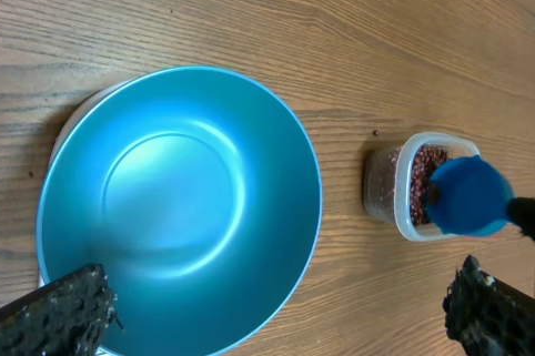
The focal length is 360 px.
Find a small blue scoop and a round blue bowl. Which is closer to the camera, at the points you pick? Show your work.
Small blue scoop: at (470, 200), depth ~ 37.7 cm
Round blue bowl: at (183, 194), depth ~ 26.4 cm
Comparison: 26.4 < 37.7
Closer: round blue bowl
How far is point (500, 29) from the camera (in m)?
0.630
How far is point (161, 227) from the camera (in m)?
0.256
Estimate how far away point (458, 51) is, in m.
0.552
